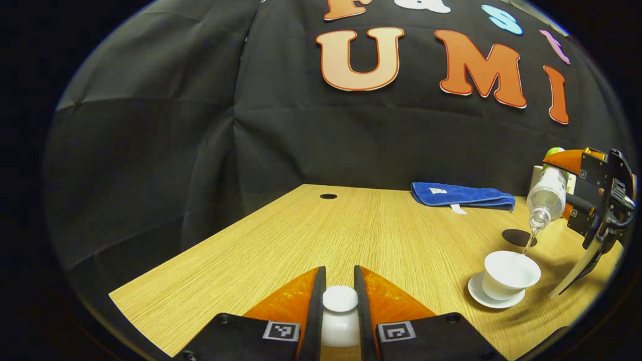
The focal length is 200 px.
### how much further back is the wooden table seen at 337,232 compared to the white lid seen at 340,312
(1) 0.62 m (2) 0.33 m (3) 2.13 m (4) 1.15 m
2

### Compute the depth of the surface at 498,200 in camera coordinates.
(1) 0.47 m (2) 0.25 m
1

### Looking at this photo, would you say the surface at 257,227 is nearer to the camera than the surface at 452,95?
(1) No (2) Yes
2

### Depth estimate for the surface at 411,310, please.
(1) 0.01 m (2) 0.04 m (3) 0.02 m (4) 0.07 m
4

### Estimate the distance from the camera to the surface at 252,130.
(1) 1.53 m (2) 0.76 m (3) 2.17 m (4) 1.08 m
2

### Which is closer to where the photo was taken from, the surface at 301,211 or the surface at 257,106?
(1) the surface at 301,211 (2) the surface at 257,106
1

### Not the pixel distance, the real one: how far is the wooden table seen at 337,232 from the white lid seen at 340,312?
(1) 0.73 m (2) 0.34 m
2

